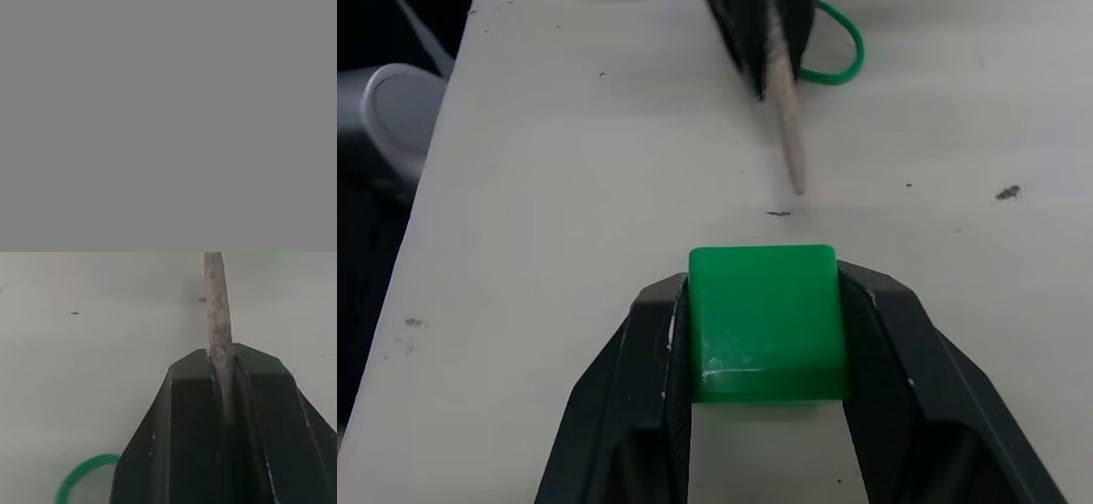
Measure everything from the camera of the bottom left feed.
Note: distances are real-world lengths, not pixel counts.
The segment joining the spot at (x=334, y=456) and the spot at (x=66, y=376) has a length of 6.7 centimeters.
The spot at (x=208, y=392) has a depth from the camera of 7.6 centimeters.
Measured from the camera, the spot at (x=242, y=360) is 8.4 centimeters away.
